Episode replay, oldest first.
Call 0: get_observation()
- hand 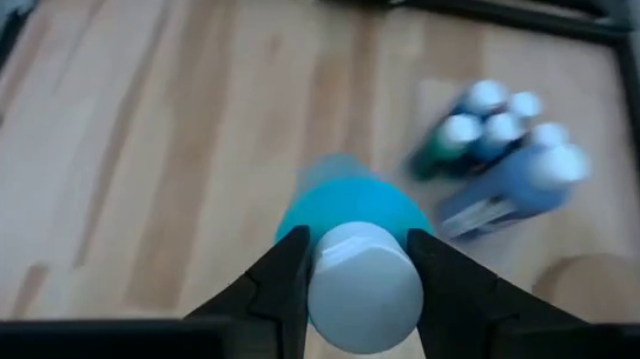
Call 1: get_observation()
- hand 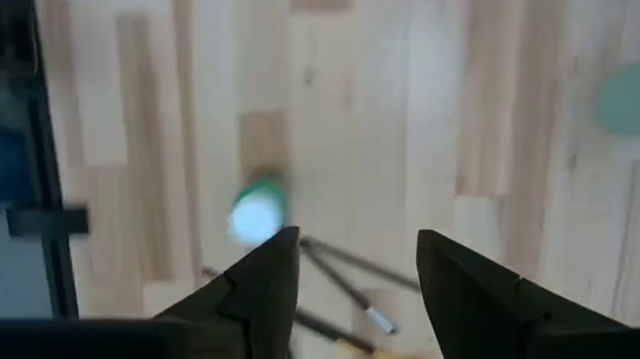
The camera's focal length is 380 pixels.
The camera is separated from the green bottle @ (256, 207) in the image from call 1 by 21.4 centimeters.
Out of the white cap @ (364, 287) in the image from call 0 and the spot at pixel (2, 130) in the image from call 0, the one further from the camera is the spot at pixel (2, 130) in the image from call 0.
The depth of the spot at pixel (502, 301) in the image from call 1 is 6.3 centimeters.
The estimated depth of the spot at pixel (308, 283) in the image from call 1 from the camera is 32.8 centimeters.
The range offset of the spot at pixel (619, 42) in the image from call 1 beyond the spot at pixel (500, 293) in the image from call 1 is 23.8 centimeters.
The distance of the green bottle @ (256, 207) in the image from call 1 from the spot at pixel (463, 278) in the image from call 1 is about 15.2 centimeters.
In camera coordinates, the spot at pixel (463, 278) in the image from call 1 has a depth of 7.5 centimeters.
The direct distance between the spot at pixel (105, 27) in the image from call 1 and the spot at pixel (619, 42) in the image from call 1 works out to 40.2 centimeters.
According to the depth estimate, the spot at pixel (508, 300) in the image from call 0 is 6.4 centimeters from the camera.
